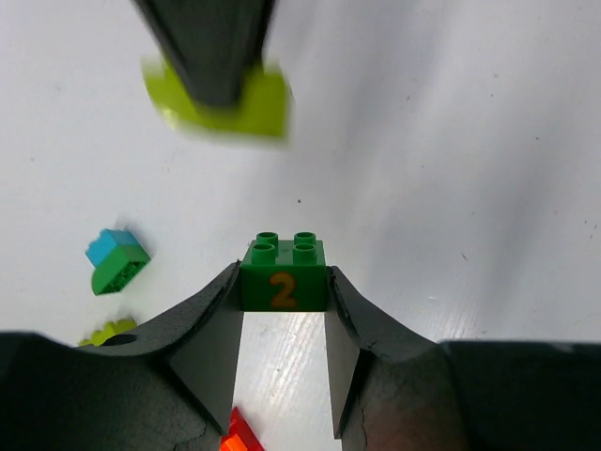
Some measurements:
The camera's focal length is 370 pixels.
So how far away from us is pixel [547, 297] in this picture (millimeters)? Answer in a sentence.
The camera's distance to pixel [547, 297] comes out to 268 mm.
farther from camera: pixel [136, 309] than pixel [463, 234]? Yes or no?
Yes.
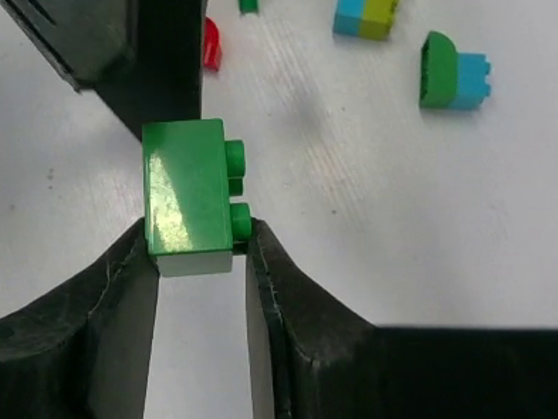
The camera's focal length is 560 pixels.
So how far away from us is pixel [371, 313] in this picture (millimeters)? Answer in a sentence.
The camera's distance to pixel [371, 313] comes out to 404 mm.
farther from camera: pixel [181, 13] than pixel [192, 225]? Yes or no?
Yes.
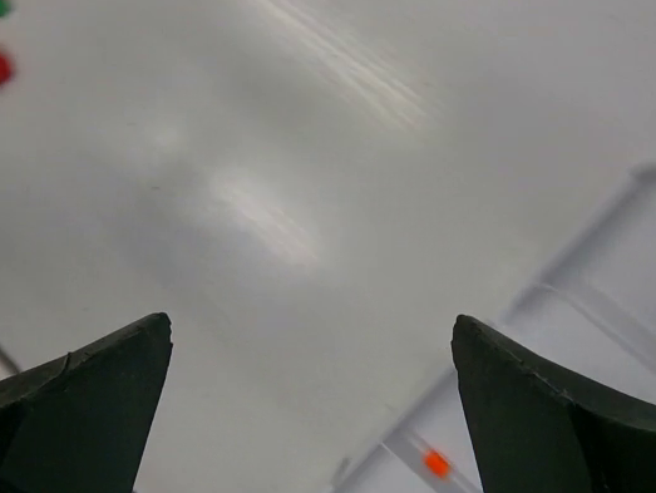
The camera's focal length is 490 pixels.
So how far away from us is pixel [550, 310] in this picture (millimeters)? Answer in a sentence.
The camera's distance to pixel [550, 310] comes out to 335 mm.
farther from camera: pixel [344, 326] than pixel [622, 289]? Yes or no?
Yes.
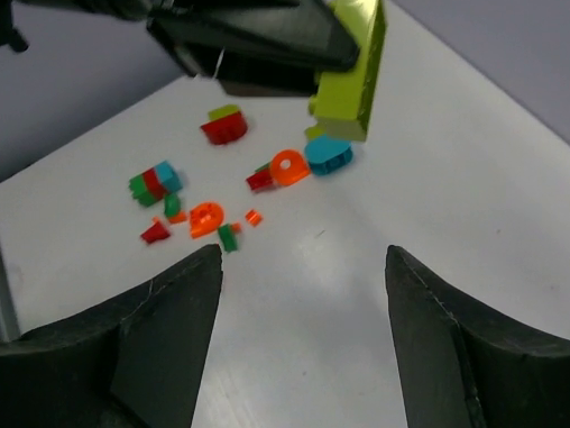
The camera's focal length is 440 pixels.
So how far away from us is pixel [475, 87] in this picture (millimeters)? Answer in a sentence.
The camera's distance to pixel [475, 87] comes out to 585 mm.
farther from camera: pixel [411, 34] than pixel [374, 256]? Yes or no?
Yes.
